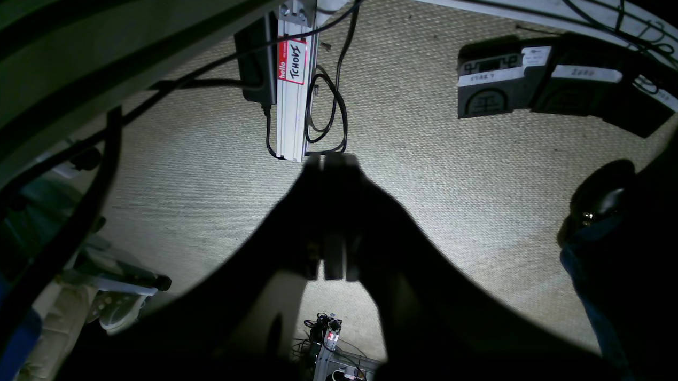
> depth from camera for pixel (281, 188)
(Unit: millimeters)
approximately 841 millimeters
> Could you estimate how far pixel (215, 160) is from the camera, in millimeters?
approximately 816 millimeters
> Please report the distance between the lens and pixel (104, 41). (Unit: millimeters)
approximately 127 millimeters
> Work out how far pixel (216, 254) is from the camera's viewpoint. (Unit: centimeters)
approximately 114.3 centimeters
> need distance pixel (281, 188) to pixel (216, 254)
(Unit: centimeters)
approximately 50.5 centimeters
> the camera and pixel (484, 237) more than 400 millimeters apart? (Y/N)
Y
